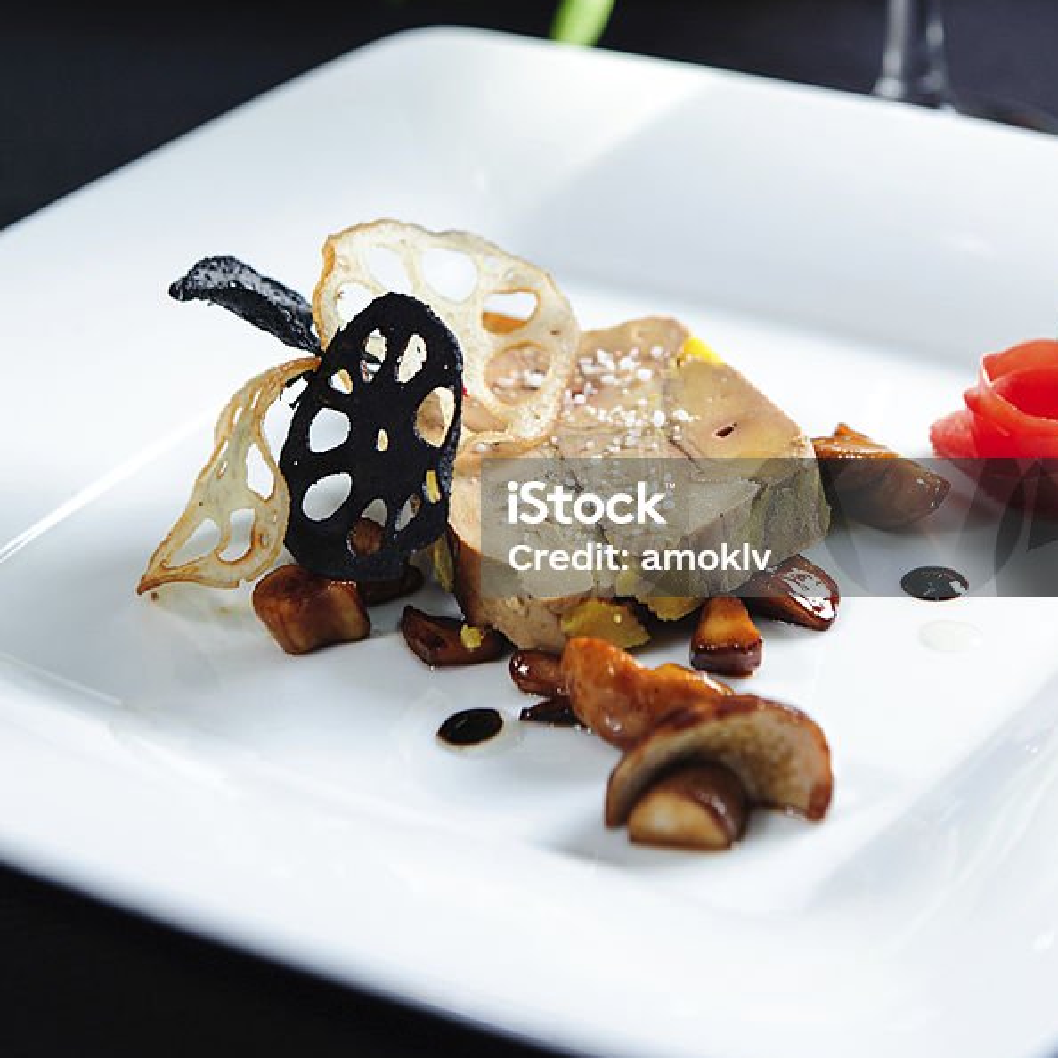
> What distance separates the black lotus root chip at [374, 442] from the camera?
Approximately 64.9 centimetres
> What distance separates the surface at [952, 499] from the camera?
Approximately 67.6 centimetres
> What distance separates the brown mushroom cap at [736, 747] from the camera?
Approximately 58.3 centimetres
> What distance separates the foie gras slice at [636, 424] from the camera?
Approximately 66.3 centimetres
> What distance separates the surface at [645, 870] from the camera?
Approximately 57.2 centimetres
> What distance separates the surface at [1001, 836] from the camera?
Approximately 57.1 centimetres
